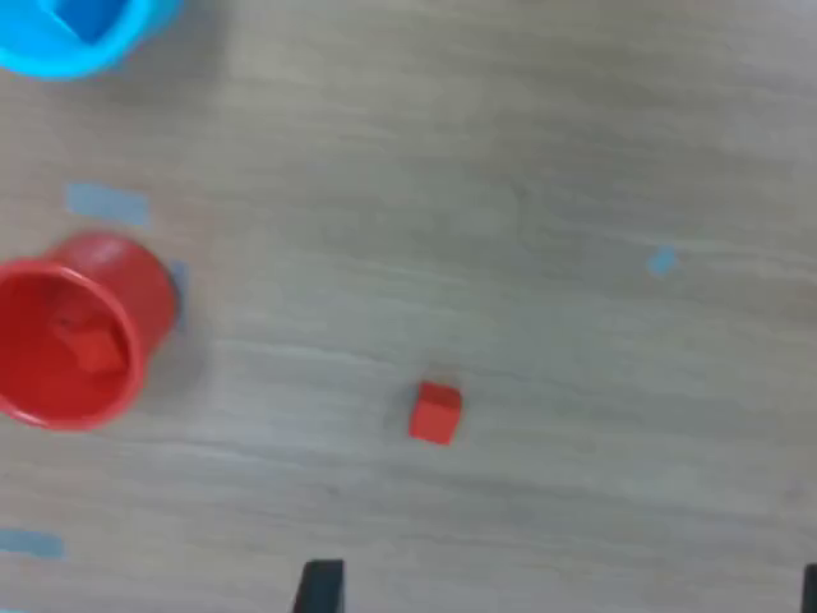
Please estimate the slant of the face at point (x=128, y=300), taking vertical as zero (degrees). Approximately 8 degrees
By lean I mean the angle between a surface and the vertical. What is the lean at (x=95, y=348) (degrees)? Approximately 86 degrees
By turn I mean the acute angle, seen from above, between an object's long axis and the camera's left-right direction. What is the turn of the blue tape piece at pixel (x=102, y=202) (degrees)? Approximately 9 degrees
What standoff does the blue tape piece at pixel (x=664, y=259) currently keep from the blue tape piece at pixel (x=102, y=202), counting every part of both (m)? Approximately 0.276 meters
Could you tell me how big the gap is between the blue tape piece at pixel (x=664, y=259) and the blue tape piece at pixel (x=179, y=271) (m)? Approximately 0.257 meters
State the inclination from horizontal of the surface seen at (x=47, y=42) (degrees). Approximately 86 degrees
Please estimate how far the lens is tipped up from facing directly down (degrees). Approximately 24 degrees
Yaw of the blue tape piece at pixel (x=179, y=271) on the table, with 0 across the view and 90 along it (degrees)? Approximately 90 degrees
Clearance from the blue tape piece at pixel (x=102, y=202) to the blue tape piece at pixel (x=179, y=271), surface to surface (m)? Approximately 0.025 meters
